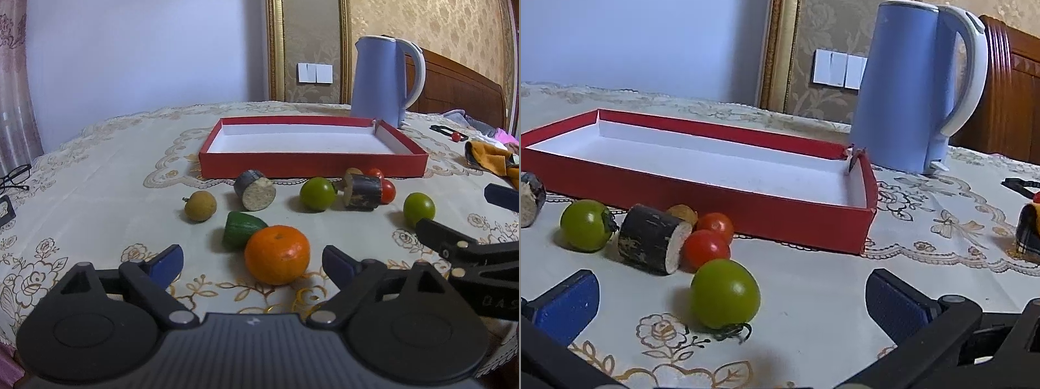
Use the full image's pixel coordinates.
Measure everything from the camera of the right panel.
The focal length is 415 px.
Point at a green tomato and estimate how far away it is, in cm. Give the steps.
Location: (725, 294)
Edges: (725, 258), (725, 331)
Size in the image = 331 - 258 = 73 px
True size ≈ 3.6 cm
Distance from the camera = focal length × true size / size in the image = 415 × 3.6 / 73 = 20.5 cm
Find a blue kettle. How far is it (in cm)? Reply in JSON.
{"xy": [921, 91], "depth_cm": 49.4}
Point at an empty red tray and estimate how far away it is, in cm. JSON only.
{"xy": [685, 196], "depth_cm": 29.4}
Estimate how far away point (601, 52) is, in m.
1.106
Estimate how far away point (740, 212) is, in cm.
28.9
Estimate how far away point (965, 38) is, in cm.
44.0
